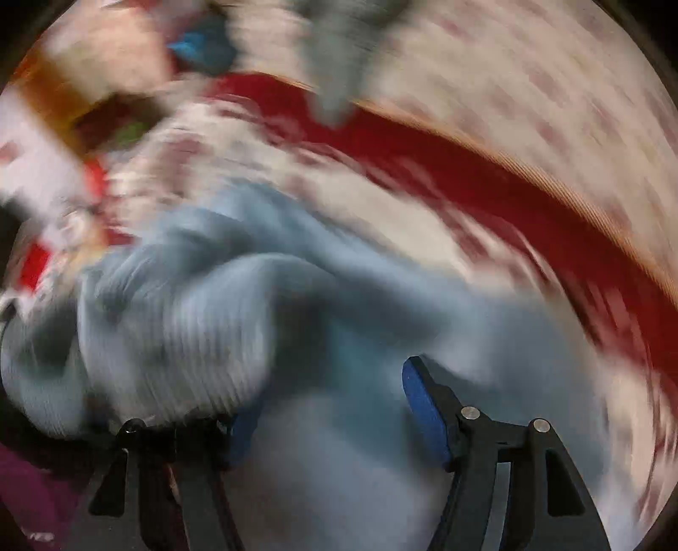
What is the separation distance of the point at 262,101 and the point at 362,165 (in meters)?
0.288

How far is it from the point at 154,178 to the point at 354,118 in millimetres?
377

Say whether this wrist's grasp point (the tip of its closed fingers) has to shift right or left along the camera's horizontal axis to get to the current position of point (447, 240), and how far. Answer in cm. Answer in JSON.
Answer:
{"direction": "right", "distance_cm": 9.4}

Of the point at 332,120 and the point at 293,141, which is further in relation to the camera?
the point at 293,141

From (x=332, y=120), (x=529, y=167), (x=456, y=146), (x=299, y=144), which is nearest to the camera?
(x=529, y=167)

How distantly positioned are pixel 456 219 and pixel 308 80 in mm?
353

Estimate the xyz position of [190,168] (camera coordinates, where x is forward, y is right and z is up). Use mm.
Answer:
(383, -264, 226)

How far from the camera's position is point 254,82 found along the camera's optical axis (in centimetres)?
39.5

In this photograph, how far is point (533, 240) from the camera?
0.185m

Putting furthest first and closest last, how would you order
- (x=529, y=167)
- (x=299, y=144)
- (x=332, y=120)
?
1. (x=299, y=144)
2. (x=332, y=120)
3. (x=529, y=167)

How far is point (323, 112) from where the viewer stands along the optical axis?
0.330m

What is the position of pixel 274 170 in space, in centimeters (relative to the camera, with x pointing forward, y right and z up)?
(35.8, -9.1, 18.6)

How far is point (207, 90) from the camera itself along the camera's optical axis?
18.56 inches

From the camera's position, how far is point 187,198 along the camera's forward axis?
0.393m

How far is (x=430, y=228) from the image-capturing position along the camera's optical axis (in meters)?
0.215

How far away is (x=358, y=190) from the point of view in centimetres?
26.5

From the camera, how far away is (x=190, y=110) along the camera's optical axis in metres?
0.436

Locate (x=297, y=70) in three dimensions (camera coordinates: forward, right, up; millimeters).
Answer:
(347, -69, 407)

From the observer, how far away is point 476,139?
0.214 meters

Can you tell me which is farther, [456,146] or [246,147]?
[246,147]

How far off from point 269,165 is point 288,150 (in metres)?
0.042

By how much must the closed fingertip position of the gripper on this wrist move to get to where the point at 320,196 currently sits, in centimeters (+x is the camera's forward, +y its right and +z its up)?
(15.2, -1.8, 14.5)

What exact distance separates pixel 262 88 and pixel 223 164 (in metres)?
0.190

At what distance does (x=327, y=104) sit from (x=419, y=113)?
14.8cm

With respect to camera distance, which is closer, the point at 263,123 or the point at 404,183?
the point at 404,183

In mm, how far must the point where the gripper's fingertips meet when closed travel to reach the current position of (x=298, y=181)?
264
